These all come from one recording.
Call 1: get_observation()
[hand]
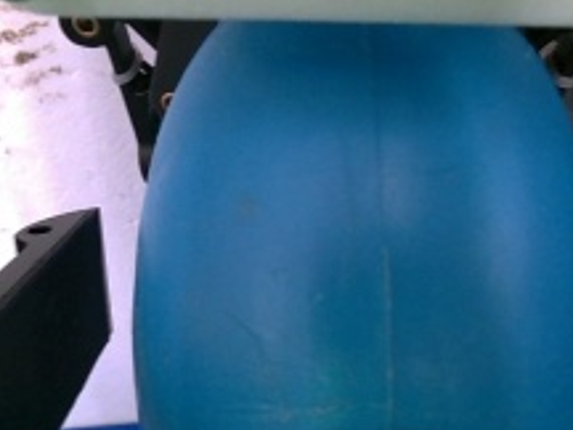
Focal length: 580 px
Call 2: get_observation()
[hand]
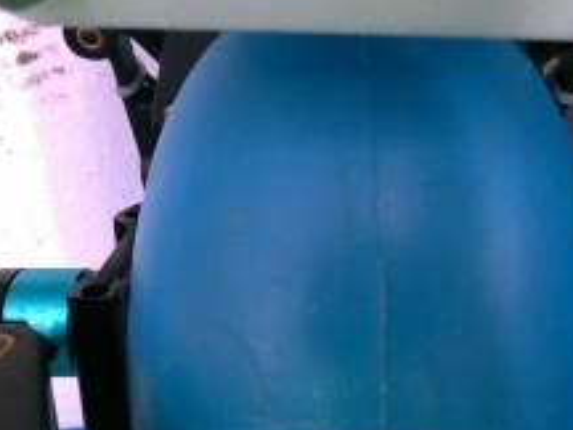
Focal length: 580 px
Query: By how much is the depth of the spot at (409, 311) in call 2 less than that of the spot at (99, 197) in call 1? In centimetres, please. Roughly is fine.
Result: 24
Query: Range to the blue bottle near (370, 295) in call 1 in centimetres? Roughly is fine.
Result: 6
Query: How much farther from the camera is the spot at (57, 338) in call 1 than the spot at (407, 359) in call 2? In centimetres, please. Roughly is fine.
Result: 3
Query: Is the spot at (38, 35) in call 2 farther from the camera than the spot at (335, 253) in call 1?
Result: Yes
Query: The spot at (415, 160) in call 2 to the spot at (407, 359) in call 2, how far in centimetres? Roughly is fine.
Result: 2
